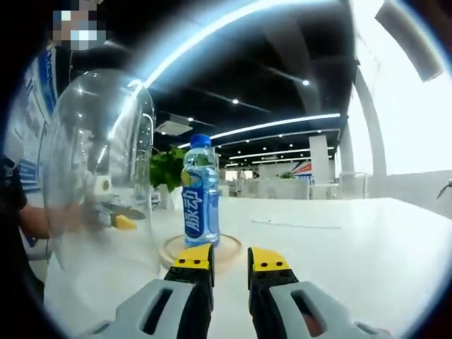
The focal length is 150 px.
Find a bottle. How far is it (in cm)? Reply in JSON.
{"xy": [200, 174], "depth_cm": 24.0}
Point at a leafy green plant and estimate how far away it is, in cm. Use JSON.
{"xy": [167, 164], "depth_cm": 63.0}
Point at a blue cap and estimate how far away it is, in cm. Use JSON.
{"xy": [198, 140], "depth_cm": 25.9}
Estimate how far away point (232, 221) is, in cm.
50.2
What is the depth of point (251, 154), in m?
5.091
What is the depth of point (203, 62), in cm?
202.1
